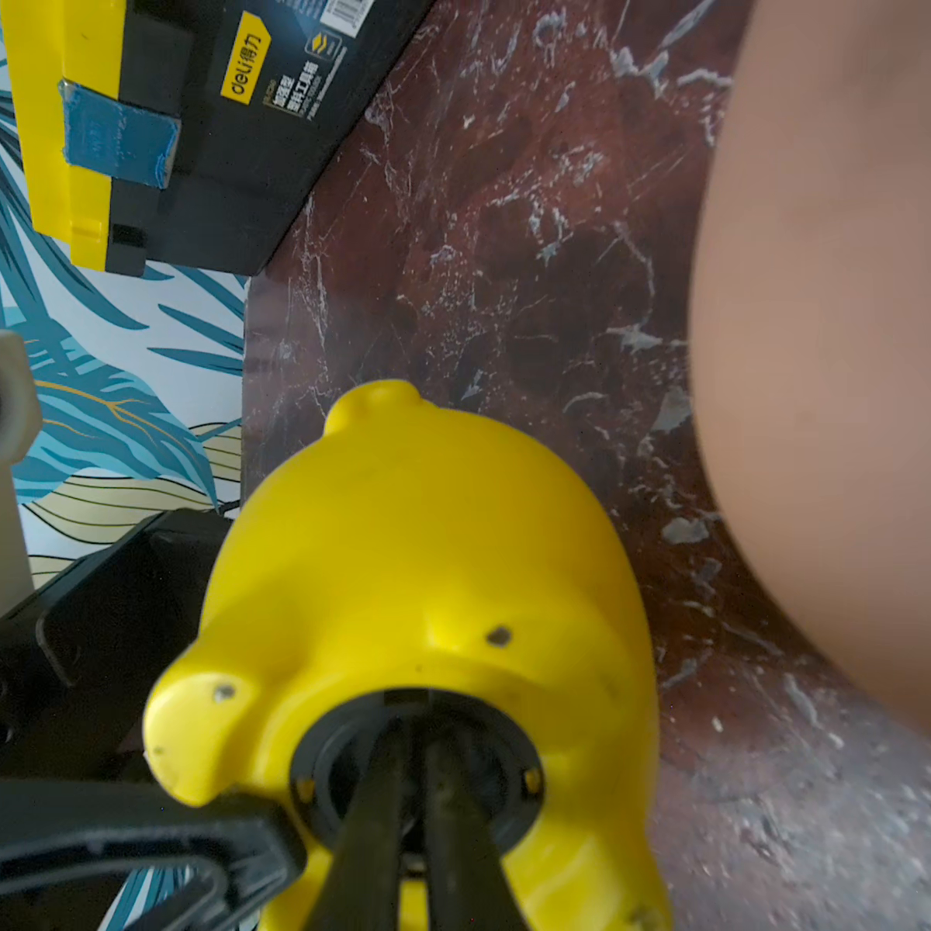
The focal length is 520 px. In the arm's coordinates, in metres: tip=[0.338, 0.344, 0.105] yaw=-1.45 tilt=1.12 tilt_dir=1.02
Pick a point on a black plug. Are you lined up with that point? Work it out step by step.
Black plug: at (508, 742)
Spot straight below the gripper: (700, 685)
Offset right in the picture ≈ 0.020 m, ignoring height (the point only appears left of the landing spot because of the viewpoint)
Offset up in the picture ≈ 0.007 m, ignoring height (the point only appears below the landing spot because of the viewpoint)
Picture right, in the arm's axes = (cos(yaw), sin(yaw)) = (cos(-1.45), sin(-1.45)) = (0.121, -0.993)
Picture up, in the arm's axes = (-sin(yaw), cos(yaw)) = (0.993, 0.121)
Move = offset right · picture right + offset up · picture up = 0.020 · (0.121, -0.993) + 0.007 · (0.993, 0.121) = (0.009, -0.019) m
New position = tip + move = (0.338, 0.344) + (0.009, -0.019) = (0.347, 0.325) m
Length of the move = √(0.009² + (-0.019)²) = 0.021 m
Lined up (within 0.02 m)? 0.021 ≥ 0.02, so no
